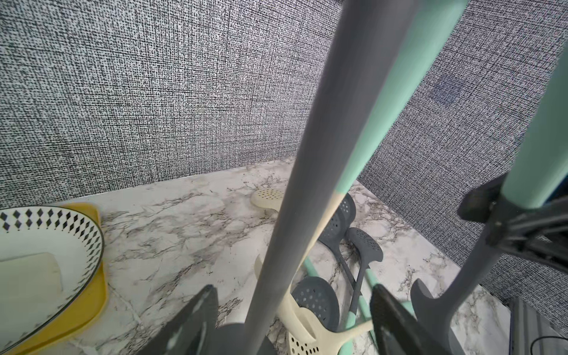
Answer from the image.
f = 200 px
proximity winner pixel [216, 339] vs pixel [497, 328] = pixel [216, 339]
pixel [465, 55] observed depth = 0.52 m
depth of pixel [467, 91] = 0.53 m
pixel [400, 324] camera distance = 0.07 m
